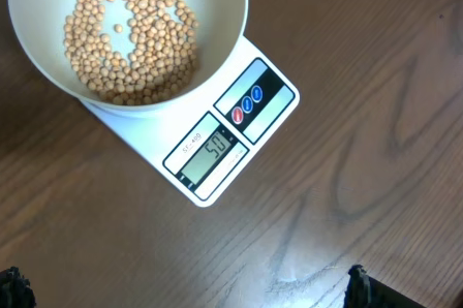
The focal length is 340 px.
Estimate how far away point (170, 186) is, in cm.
32.9
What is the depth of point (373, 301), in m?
0.086
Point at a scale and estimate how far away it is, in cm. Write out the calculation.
Position in the image: (198, 143)
Opposite edges: (144, 157), (248, 41)
Span in pixels = sqrt((248 - 144)^2 + (157 - 41)^2) = 156 px
Physical span: about 15.0 cm
Distance from the camera = focal length * physical span / span in pixels = 340 * 15.0 / 156 = 32.7 cm
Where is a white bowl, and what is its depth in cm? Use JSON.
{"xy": [41, 7], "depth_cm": 25.4}
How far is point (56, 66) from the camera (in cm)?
25.6
